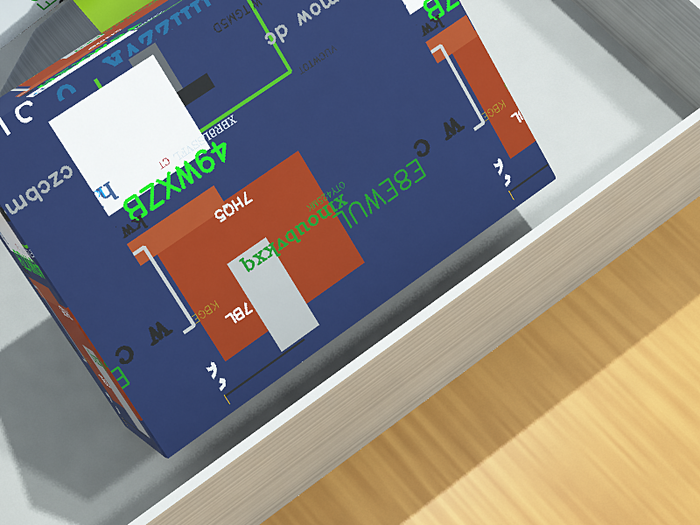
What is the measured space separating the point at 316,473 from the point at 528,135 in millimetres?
175

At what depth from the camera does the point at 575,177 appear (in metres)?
0.79

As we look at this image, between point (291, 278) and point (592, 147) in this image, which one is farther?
point (592, 147)

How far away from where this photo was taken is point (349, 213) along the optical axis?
700mm

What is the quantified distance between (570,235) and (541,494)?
11.3 centimetres

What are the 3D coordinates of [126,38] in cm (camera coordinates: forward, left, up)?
(65.8, 8.9, 8.9)

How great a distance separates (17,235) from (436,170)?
181 millimetres

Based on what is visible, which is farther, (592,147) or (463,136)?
(592,147)

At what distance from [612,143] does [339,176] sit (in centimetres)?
17.0

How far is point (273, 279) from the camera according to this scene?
69.0 centimetres

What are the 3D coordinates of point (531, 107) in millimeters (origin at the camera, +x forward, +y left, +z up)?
(816, -90, 77)

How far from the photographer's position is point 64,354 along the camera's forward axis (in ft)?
2.51

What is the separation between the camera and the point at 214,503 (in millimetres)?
674

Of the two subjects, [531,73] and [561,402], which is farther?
[531,73]

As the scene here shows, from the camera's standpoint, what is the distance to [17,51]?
855mm

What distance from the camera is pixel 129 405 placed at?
676 mm

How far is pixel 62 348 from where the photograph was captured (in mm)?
767

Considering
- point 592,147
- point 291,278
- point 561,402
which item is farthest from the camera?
point 592,147

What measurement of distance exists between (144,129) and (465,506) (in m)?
0.21

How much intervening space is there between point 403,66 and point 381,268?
0.09 meters

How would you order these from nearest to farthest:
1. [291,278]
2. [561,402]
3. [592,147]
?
[291,278] → [561,402] → [592,147]

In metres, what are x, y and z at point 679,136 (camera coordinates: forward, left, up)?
(0.718, -0.143, 0.055)

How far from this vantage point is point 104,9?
2.520 feet
